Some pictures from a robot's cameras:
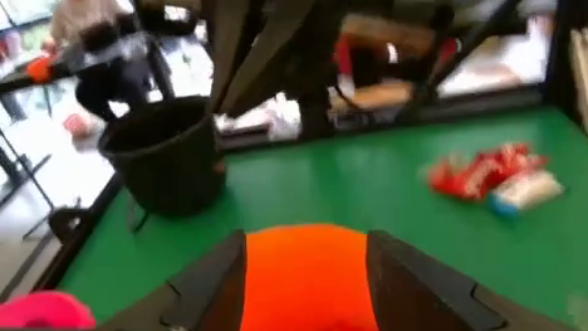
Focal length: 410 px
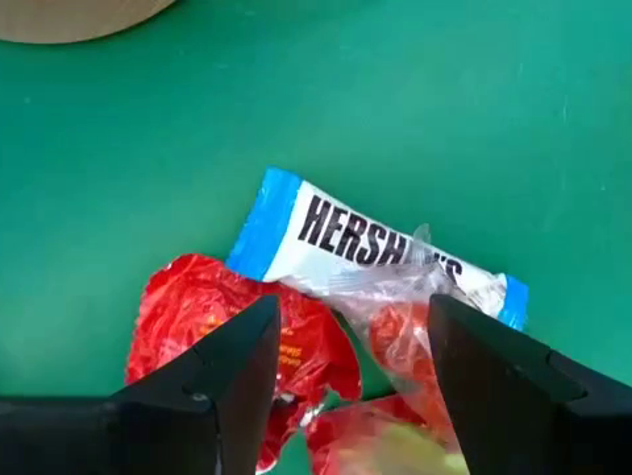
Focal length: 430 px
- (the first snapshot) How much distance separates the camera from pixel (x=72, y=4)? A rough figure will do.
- The photo places pixel (x=72, y=4) at a depth of 242 centimetres.
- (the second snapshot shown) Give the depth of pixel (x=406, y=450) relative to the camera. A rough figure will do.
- The photo places pixel (x=406, y=450) at a depth of 13 centimetres.
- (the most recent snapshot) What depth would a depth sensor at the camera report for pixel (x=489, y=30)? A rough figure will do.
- The depth at pixel (x=489, y=30) is 14 centimetres.
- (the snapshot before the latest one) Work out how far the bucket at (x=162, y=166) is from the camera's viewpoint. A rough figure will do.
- The depth of the bucket at (x=162, y=166) is 52 centimetres.
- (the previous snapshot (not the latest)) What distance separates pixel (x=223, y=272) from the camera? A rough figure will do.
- Pixel (x=223, y=272) appears at a camera distance of 8 centimetres.
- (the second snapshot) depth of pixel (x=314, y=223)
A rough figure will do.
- Pixel (x=314, y=223) is at a depth of 12 centimetres.
